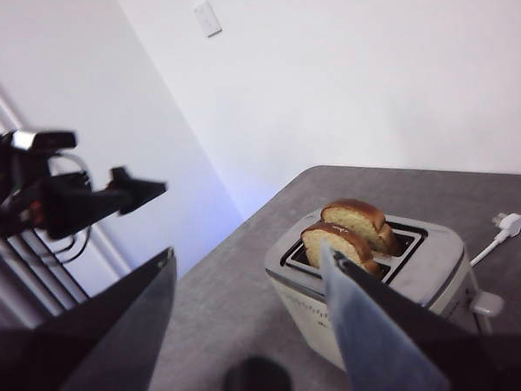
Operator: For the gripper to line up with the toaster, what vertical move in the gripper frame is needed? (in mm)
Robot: Down 167 mm
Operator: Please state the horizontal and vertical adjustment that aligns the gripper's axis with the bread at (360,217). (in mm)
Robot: Right 139 mm; down 148 mm
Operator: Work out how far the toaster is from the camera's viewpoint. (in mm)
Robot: 412 mm
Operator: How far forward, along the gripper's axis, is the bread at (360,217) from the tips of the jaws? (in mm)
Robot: 329 mm
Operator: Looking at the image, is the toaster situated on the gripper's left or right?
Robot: Right
